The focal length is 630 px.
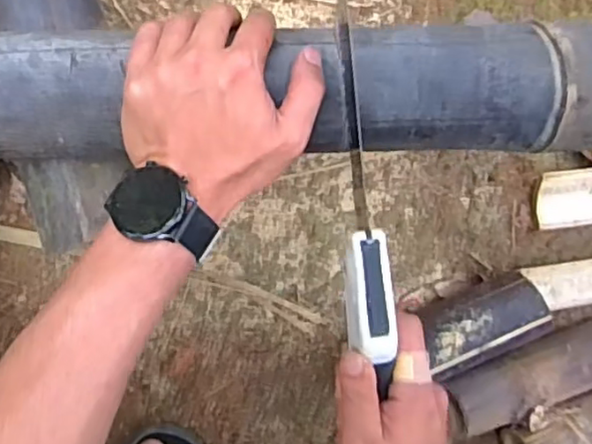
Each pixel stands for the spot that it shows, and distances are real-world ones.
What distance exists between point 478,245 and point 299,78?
1.218 ft

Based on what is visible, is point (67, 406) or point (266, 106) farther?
point (266, 106)

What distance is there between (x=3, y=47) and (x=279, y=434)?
1.444 ft

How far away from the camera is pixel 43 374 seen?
0.994 feet

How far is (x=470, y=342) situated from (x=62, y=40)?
436 millimetres

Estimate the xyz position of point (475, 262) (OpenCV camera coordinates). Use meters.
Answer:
(0.175, 0.037, 0.671)

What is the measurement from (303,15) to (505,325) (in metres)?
0.34

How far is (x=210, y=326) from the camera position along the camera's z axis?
0.59 metres

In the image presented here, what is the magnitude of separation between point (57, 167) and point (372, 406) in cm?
26.7

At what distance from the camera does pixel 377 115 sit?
38.5cm

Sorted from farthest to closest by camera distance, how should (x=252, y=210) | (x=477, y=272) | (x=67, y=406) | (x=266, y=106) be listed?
(x=477, y=272)
(x=252, y=210)
(x=266, y=106)
(x=67, y=406)

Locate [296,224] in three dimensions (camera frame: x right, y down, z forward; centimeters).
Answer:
(-0.4, 0.0, 59.7)

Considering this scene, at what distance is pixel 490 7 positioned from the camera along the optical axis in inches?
24.36

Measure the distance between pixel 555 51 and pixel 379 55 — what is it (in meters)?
0.10

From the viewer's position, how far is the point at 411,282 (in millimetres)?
648

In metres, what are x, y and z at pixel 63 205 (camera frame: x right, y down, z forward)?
(-0.172, -0.013, 0.446)

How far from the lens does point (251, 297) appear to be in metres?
0.59

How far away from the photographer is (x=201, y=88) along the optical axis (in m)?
0.33

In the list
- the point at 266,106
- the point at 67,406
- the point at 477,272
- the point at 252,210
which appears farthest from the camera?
the point at 477,272

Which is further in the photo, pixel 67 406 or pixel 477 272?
pixel 477 272

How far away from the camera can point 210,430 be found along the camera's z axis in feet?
1.98

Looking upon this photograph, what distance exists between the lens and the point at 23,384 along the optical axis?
29.9 cm

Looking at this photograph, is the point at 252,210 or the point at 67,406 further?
the point at 252,210
